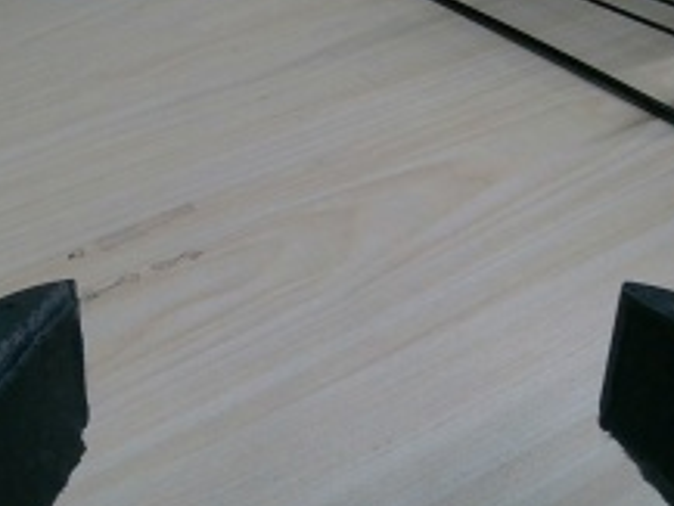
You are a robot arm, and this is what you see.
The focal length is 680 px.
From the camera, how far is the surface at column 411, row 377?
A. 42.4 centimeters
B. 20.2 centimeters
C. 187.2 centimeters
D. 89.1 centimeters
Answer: B
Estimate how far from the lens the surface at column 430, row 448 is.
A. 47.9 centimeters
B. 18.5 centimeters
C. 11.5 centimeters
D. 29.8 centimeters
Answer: B
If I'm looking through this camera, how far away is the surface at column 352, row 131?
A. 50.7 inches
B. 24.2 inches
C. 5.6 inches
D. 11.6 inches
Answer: D
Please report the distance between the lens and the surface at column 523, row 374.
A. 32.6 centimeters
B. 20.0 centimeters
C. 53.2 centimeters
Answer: B
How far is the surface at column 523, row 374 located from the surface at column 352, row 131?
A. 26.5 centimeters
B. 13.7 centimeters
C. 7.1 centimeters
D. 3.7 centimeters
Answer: B
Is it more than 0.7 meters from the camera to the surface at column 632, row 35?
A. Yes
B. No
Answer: B
